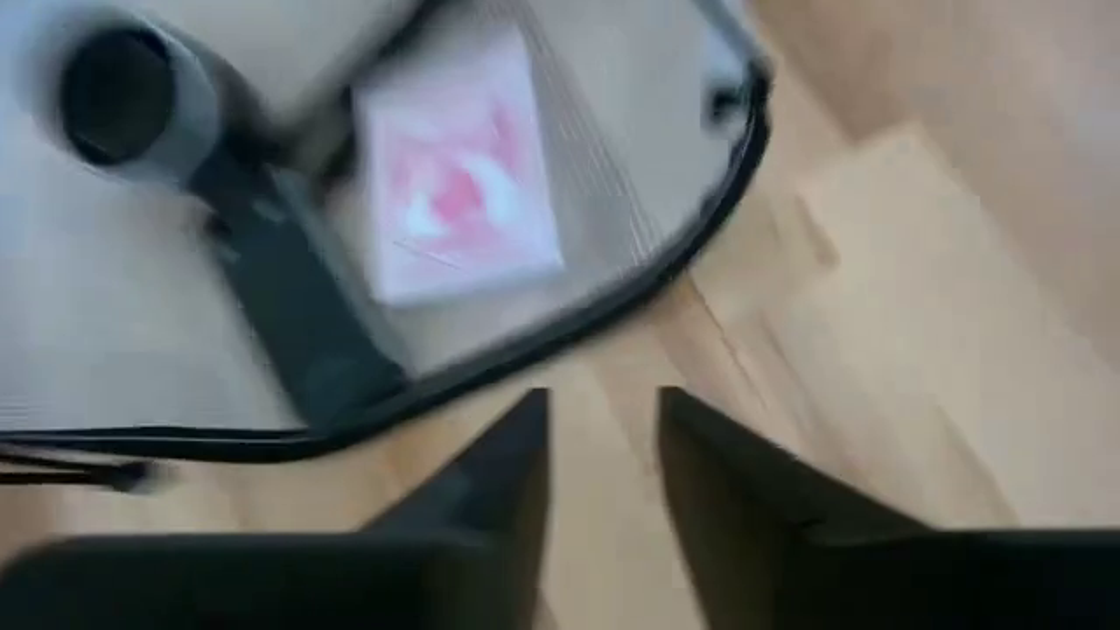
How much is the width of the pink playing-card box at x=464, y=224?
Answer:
7.2 centimeters
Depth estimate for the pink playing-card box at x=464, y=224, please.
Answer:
21.8 centimeters
